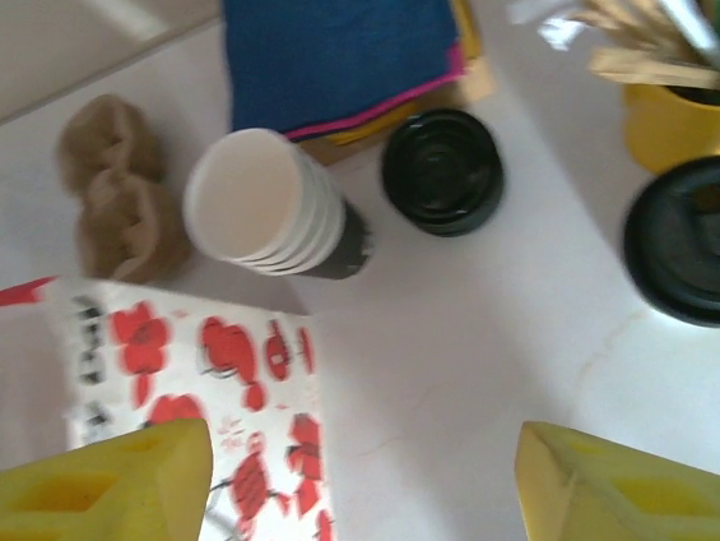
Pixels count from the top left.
What's the distance to the loose black lids seen at (442, 172) from the camera position? Answer in millimetres. Answer: 386 millimetres
Can you measure the yellow cup seen at (691, 125) to the coffee lid seen at (704, 255)? Answer in millimetres. Answer: 88 millimetres
Find the distance between the surface at (226, 158) and the surface at (417, 533). Answer in millimetres. Answer: 316 millimetres
Taking the coffee lid seen at (704, 255) as the reference, how far behind it is the yellow cup seen at (691, 125) in depth? Answer in millimetres. Answer: 39 millimetres
Find the distance between the surface at (361, 504) and the camera. Answer in millimetres. Answer: 414 millimetres
